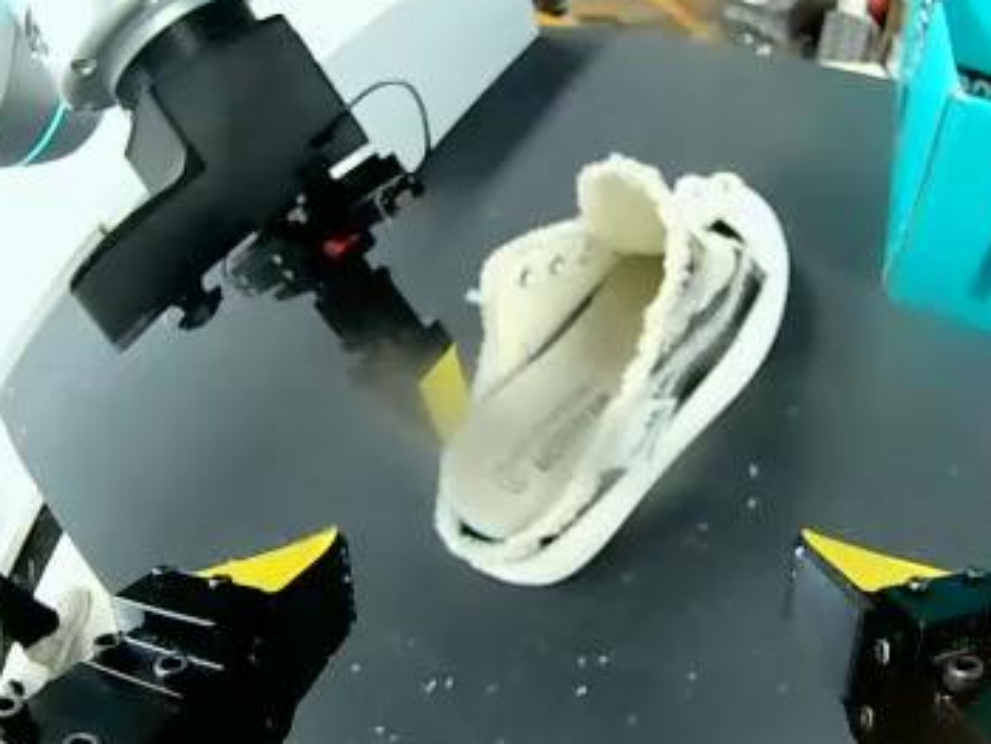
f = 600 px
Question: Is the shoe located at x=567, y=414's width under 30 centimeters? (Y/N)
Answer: Y

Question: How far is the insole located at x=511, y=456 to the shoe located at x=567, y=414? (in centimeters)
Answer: 3.5 centimeters

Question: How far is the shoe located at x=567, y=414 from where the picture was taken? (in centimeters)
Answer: 29.5 centimeters

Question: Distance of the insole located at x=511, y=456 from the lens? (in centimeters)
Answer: 28.6 centimeters

